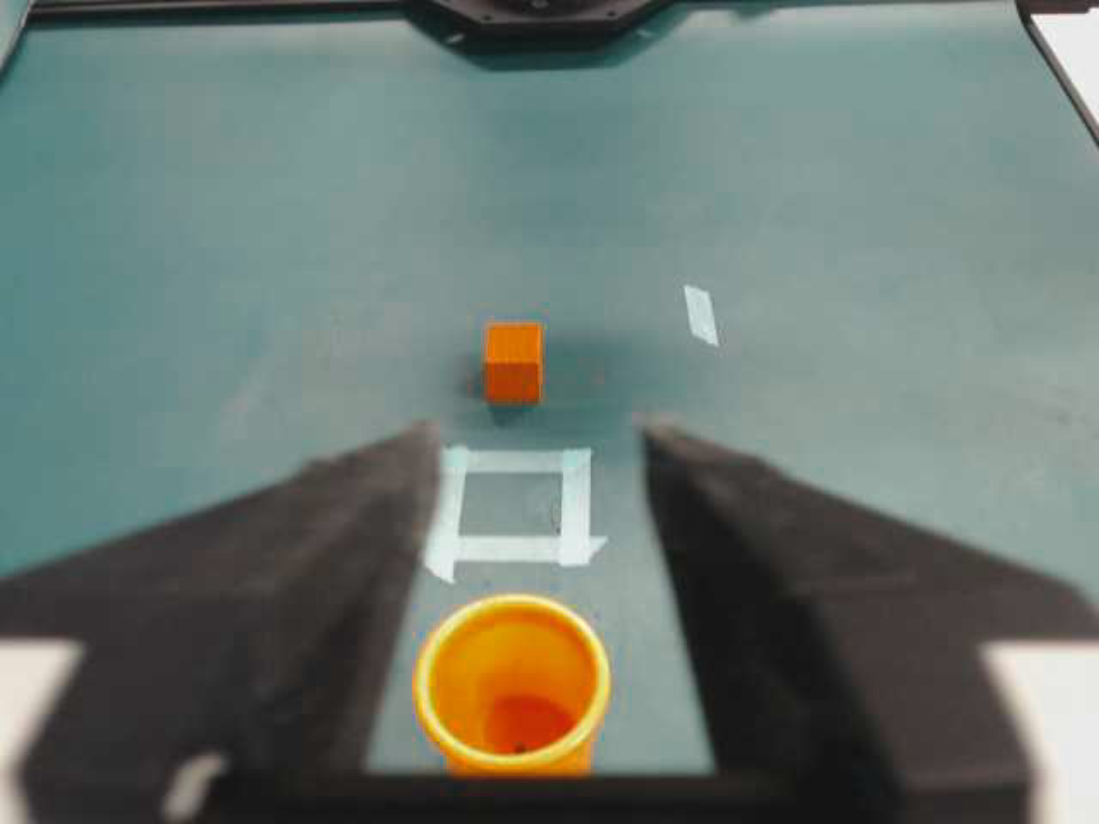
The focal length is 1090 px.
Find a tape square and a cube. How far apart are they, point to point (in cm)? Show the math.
Tape square: pixel (510, 510), depth: about 44.9 cm
Cube: pixel (514, 361), depth: about 47.4 cm
Offset in the image plane: about 6.2 cm
Depth offset = 47.4 - 44.9 = 2.5 cm
Straight-line distance = sqrt(offset in the image plane^2 + depth offset^2) = sqrt(6.2^2 + 2.5^2) = 6.7 cm
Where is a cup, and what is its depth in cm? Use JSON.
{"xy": [510, 708], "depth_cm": 37.8}
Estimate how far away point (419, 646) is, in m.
0.408
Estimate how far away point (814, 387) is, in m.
0.492
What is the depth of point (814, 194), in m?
0.595
